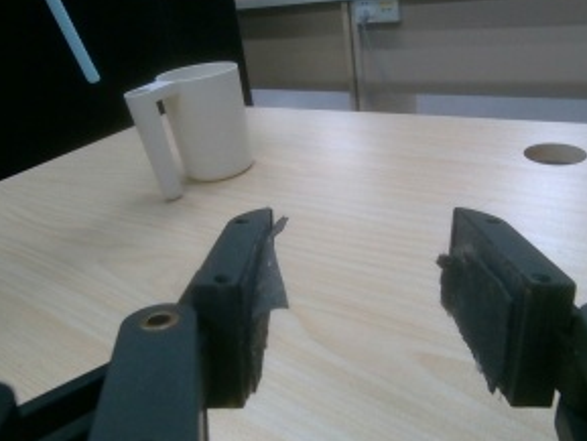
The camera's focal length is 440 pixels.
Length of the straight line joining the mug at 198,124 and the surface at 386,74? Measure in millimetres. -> Looks like 1528 mm.
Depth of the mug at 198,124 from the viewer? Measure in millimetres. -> Depth: 400 mm.
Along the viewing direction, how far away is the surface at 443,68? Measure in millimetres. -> It's 1601 mm away.
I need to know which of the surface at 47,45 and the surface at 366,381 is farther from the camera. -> The farther one is the surface at 47,45.
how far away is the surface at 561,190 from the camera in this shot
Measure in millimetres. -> Roughly 321 mm.
